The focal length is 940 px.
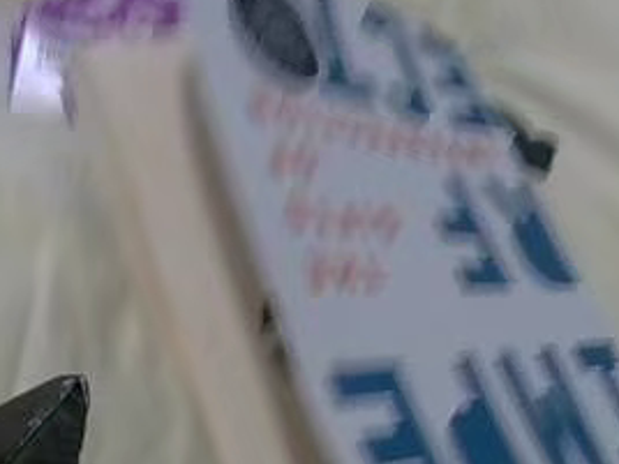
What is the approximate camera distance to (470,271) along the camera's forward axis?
0.750 feet

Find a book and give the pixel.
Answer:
[421, 416]

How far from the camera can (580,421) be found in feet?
0.739

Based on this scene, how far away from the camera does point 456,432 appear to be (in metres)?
0.192

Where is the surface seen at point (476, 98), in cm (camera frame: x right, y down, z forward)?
(5.1, -4.1, 29.4)

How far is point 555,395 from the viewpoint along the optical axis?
22.4 centimetres

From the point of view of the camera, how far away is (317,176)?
0.677 ft

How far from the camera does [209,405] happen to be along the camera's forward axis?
0.176 meters

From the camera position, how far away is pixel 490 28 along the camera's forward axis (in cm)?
34.1

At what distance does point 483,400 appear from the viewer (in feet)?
0.669
